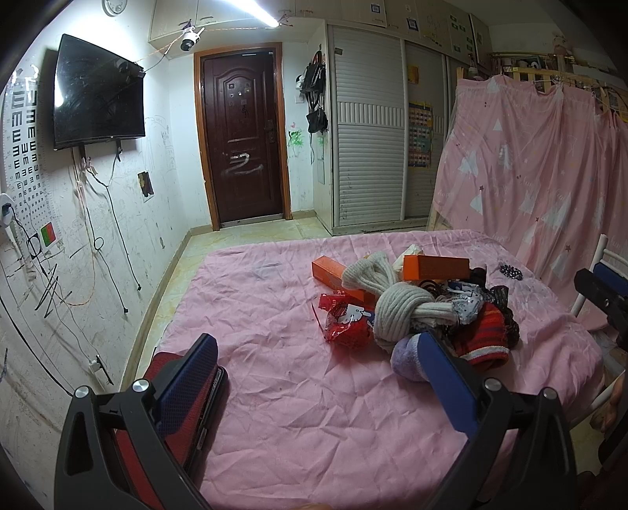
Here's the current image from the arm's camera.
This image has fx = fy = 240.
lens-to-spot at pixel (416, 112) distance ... 1.9 metres
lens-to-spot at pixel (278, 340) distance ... 0.2 metres
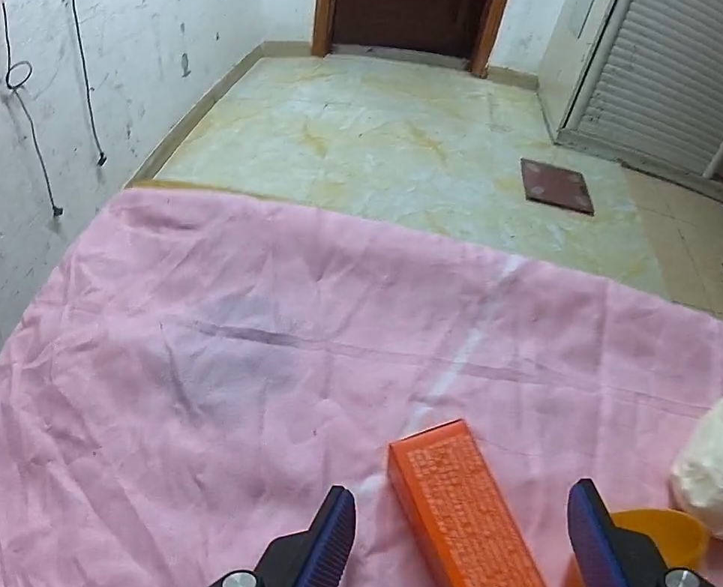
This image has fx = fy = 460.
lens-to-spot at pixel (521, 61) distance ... 2.1 metres
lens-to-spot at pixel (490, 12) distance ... 1.9 metres
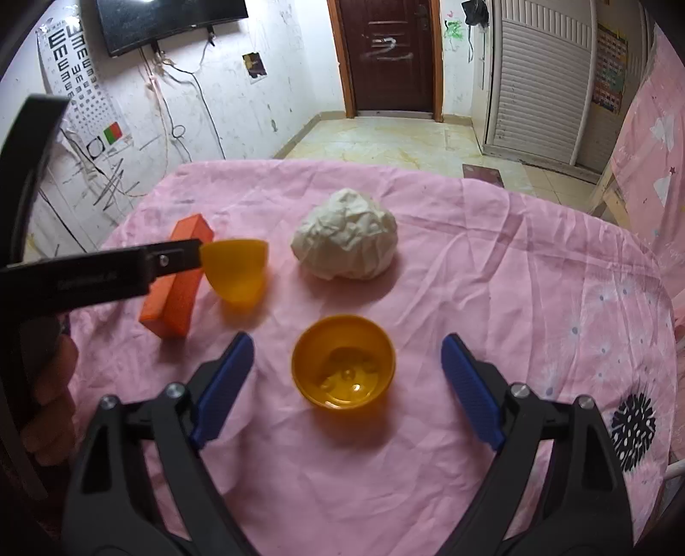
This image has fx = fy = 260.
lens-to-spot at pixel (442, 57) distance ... 1.5 metres
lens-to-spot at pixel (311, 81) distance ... 2.0 metres
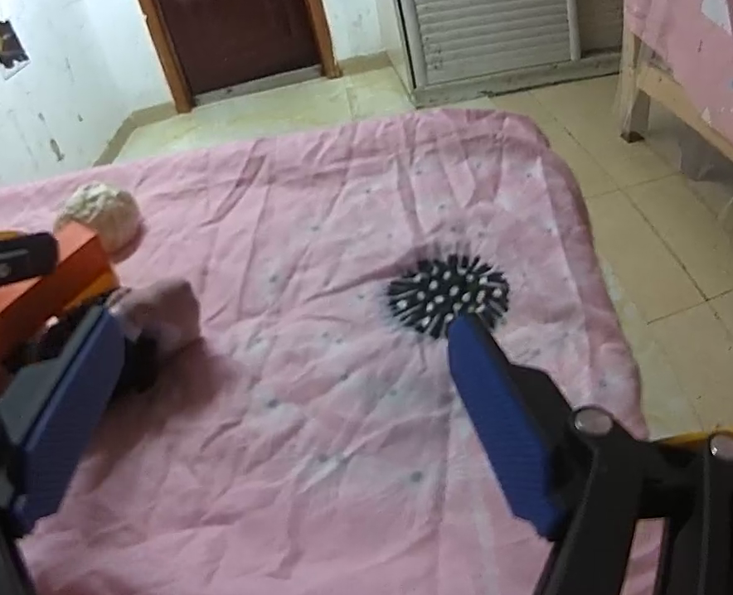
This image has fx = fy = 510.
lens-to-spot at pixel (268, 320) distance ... 0.2 metres
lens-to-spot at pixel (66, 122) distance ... 1.8 metres
